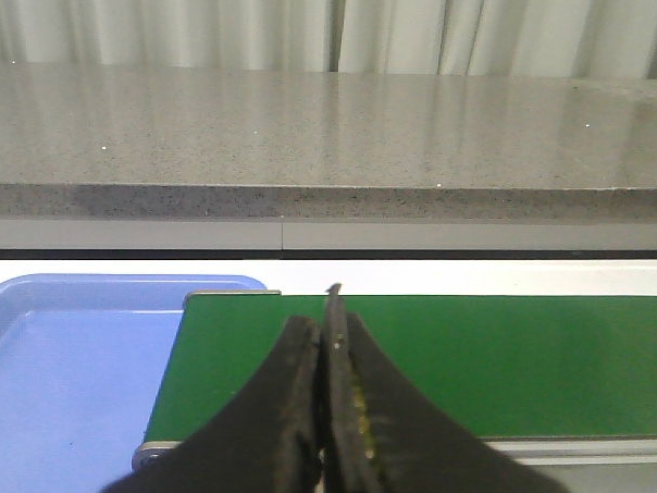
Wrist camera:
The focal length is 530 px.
Give me the depth of the surface at <242, 38>. Use centimeters. Write numbers in words. one hundred seven centimetres
Work out how far the surface at <191, 33> is from the camera's viewpoint. Use centimeters. Write numbers in words. one hundred five centimetres
Is the surface at <72, 385> set back farther from the camera than the surface at <487, 399>? Return a boolean. true
